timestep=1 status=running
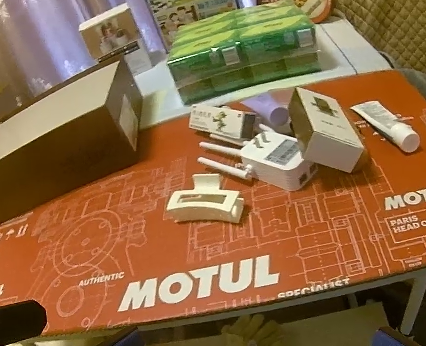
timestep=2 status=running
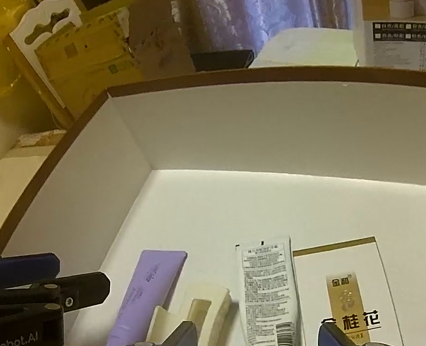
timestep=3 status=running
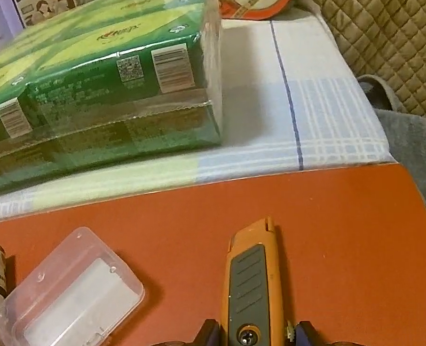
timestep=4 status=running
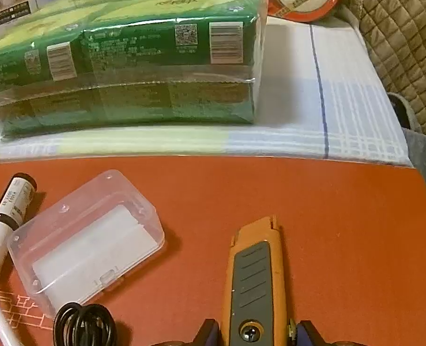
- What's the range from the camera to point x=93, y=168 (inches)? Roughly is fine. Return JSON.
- {"value_in": 11}
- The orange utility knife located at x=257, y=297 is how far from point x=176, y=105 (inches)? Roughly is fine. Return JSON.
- {"value_in": 7}
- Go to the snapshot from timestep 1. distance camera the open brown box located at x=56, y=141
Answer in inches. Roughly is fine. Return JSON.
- {"value_in": 21}
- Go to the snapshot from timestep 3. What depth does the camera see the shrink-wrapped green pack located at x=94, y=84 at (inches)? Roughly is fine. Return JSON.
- {"value_in": 9}
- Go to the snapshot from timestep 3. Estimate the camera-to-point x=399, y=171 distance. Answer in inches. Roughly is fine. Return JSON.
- {"value_in": 9}
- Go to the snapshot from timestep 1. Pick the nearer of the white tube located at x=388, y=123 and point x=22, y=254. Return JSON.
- {"value": "white tube located at x=388, y=123"}
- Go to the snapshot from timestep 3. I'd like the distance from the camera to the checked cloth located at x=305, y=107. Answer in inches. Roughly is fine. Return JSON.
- {"value_in": 12}
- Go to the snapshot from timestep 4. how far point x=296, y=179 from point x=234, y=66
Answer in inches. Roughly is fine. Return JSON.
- {"value_in": 4}
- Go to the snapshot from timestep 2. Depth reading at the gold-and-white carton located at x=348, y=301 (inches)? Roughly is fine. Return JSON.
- {"value_in": 8}
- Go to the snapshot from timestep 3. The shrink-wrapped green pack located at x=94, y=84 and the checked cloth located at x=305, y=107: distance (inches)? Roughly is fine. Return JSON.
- {"value_in": 7}
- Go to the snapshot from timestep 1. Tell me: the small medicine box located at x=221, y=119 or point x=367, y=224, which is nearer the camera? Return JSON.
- {"value": "point x=367, y=224"}
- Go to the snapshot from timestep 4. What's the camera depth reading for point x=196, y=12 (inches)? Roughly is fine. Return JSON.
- {"value_in": 10}
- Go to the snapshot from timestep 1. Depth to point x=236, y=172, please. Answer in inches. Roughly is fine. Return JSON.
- {"value_in": 17}
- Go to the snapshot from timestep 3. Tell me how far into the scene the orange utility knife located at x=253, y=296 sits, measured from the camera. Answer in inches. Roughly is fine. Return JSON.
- {"value_in": 6}
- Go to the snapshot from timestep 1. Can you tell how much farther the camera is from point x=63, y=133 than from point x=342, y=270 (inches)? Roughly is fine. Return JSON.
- {"value_in": 8}
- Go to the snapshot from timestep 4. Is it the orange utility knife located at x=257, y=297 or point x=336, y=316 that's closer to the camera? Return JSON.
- {"value": "orange utility knife located at x=257, y=297"}
